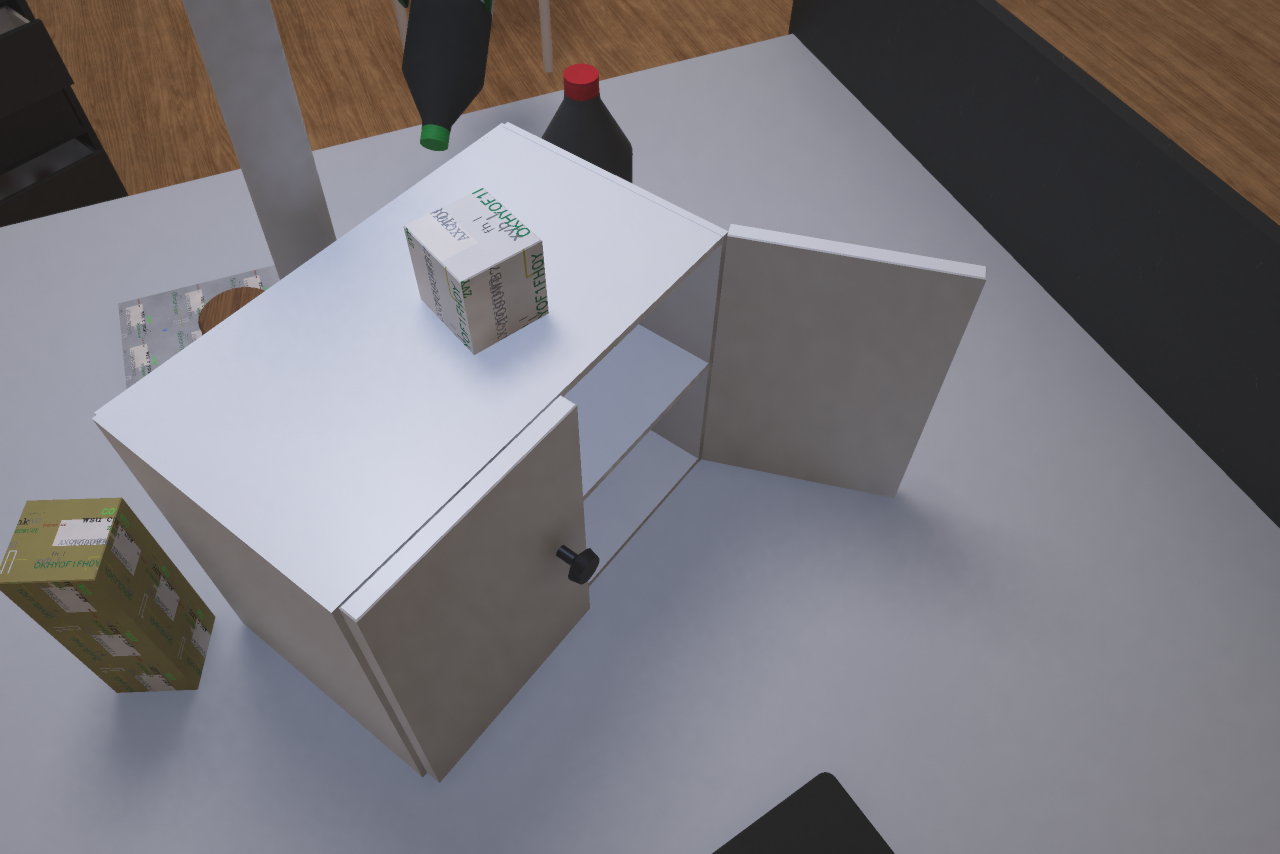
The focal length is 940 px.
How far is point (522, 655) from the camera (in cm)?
75.2
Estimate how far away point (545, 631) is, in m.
0.769
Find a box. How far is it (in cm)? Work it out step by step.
Position in the image: (478, 269)
Edges: (445, 206), (515, 330)
Size in the image = sqrt((515 - 445)^2 + (330 - 206)^2) = 142 px
Real size ≈ 9.2 cm
Depth = focal length * real size / size in the image = 940 * 9.2 / 142 = 60.9 cm
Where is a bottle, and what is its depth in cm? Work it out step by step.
Position in the image: (445, 62)
Edges: (402, 67), (484, 78)
Size in the image = sqrt((484 - 402)^2 + (78 - 67)^2) = 83 px
Real size ≈ 8.5 cm
Depth = focal length * real size / size in the image = 940 * 8.5 / 83 = 96.3 cm
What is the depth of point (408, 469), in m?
0.571
